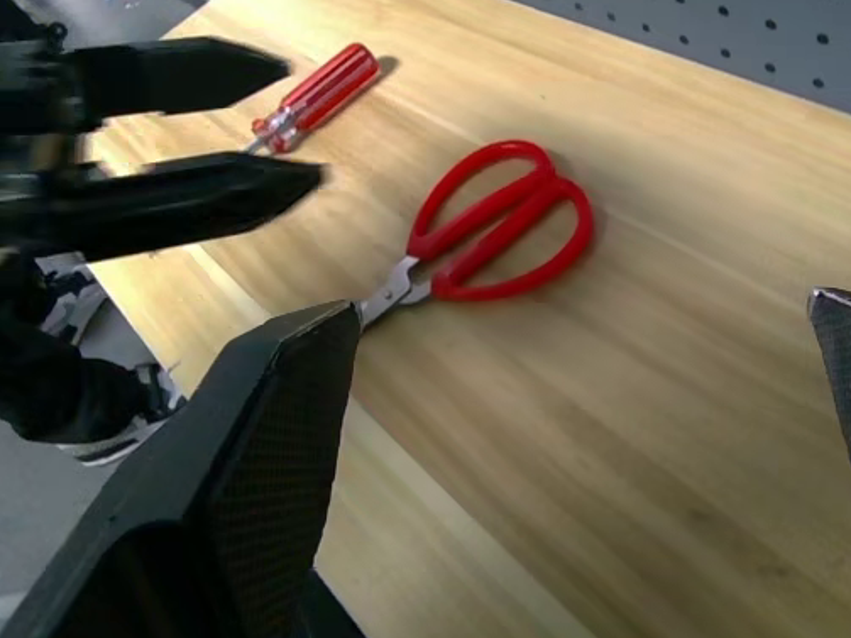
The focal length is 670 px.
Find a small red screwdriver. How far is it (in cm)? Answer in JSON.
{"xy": [352, 68], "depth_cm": 41.9}
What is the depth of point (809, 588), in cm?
21.7
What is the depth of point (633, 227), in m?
0.317
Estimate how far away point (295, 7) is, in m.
0.522
